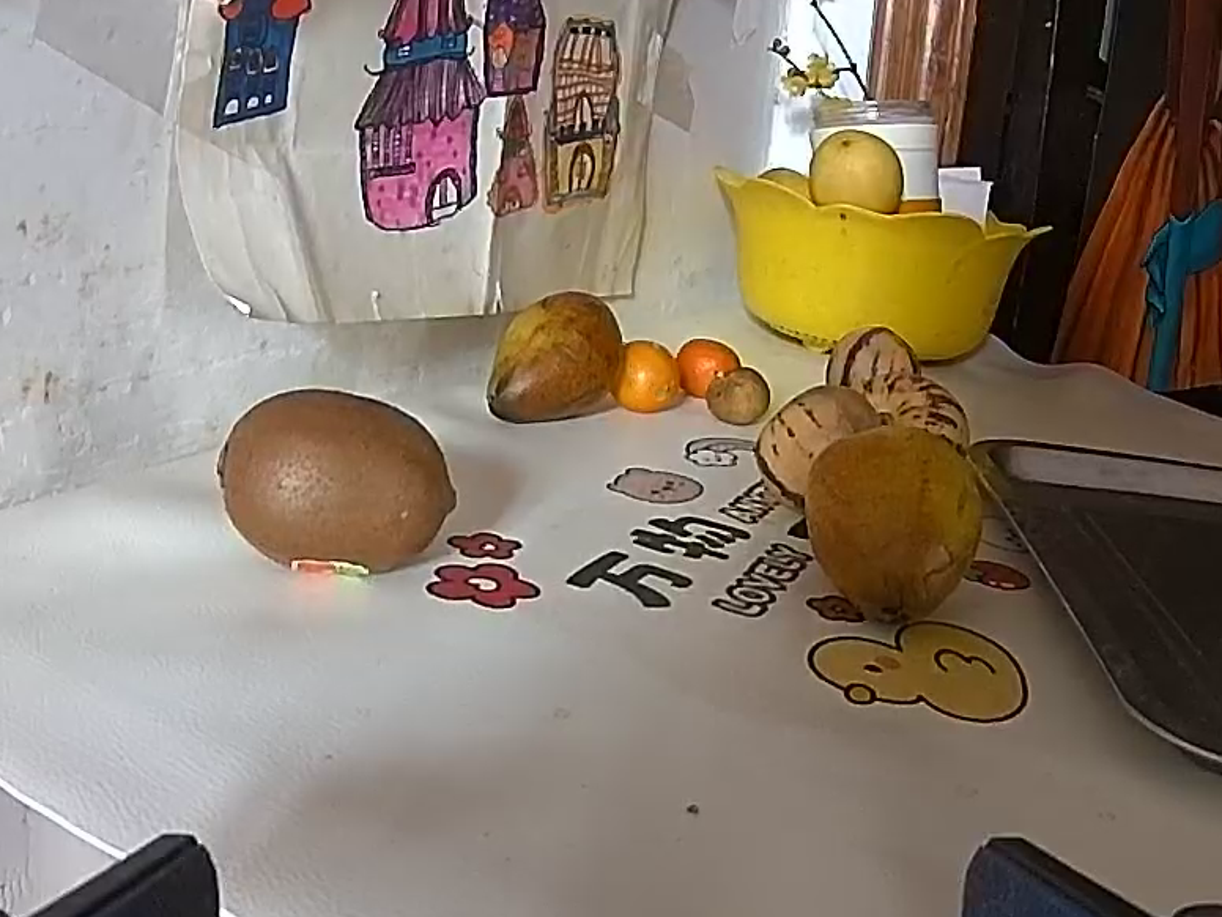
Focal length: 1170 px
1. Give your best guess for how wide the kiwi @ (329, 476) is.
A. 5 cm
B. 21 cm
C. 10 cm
A
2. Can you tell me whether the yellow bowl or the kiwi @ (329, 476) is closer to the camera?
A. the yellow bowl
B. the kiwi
B
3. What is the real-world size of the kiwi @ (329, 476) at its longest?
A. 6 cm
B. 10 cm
A
